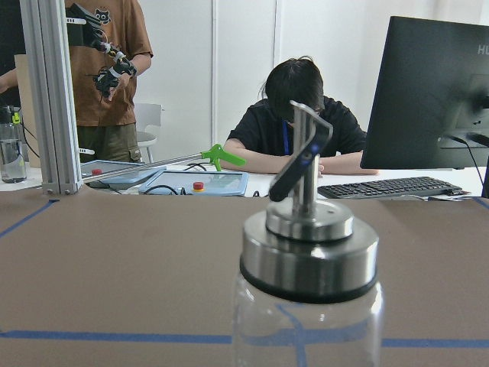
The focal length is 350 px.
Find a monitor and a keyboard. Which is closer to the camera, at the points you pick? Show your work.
Monitor: pixel (430, 107), depth ~ 76.8 cm
Keyboard: pixel (418, 186), depth ~ 109.3 cm
Comparison: 76.8 < 109.3
Closer to the camera: monitor
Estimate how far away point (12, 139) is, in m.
1.080
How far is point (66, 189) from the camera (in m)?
0.659
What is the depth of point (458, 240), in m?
0.523
